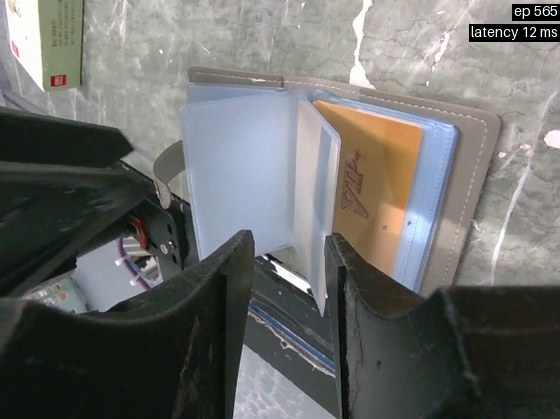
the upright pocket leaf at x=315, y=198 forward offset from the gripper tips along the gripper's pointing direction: 0.8 inches
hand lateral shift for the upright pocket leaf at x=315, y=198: right 0.3 inches
